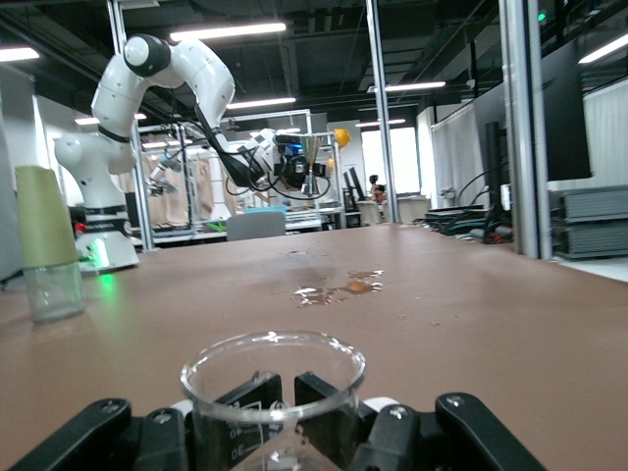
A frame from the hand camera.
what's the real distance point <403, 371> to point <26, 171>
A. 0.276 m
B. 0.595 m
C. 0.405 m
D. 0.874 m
B. 0.595 m
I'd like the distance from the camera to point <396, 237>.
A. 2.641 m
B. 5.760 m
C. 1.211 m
C. 1.211 m
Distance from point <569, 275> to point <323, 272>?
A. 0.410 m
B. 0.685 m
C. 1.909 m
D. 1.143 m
A. 0.410 m
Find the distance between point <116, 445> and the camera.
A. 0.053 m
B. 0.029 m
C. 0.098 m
C. 0.098 m
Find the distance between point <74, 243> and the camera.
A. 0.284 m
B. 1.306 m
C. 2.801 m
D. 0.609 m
D. 0.609 m
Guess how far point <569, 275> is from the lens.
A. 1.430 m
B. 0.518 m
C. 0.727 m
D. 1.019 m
B. 0.518 m
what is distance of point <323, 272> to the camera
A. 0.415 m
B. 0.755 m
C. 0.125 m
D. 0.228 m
B. 0.755 m
